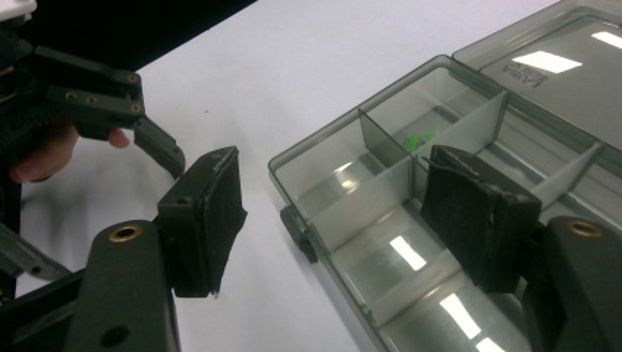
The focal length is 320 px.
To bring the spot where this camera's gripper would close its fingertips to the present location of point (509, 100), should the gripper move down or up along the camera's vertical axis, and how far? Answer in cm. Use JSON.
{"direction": "up", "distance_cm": 5.0}

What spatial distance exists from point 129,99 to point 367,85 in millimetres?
173

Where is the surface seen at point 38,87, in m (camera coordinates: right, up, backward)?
(-0.147, 0.049, -0.171)

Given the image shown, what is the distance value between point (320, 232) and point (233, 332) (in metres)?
0.077

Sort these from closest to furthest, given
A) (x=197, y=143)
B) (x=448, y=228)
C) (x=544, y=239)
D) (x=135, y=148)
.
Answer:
(x=544, y=239), (x=448, y=228), (x=197, y=143), (x=135, y=148)

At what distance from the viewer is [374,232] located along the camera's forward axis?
188mm

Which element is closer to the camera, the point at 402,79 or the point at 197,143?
the point at 402,79

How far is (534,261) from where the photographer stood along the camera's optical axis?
7.0 centimetres

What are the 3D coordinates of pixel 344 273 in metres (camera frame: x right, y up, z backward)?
(0.019, -0.055, -0.180)

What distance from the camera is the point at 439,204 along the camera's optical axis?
0.097 m

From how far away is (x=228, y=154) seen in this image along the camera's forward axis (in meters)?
0.095

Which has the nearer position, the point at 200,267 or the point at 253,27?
the point at 200,267

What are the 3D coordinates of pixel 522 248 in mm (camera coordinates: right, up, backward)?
(49, -17, -73)

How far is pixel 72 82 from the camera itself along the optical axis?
184 mm

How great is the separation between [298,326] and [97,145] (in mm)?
283

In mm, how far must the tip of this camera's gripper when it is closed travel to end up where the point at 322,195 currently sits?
100

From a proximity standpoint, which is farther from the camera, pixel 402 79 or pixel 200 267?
pixel 402 79

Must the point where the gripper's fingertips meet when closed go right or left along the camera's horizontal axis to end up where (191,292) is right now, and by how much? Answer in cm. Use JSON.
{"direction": "left", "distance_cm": 3.7}

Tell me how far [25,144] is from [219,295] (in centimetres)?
14.7

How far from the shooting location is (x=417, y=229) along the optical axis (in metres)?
0.182

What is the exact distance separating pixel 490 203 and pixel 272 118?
217 mm

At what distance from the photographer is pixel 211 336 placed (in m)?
0.181

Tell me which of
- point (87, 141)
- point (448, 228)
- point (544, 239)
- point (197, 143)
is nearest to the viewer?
point (544, 239)

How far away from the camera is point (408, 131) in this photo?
0.222m

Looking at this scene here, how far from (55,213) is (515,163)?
1.205ft

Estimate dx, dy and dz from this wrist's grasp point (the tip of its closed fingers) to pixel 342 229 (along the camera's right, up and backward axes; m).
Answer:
(0.009, -0.021, -0.064)

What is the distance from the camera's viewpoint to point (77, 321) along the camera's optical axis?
0.160 feet
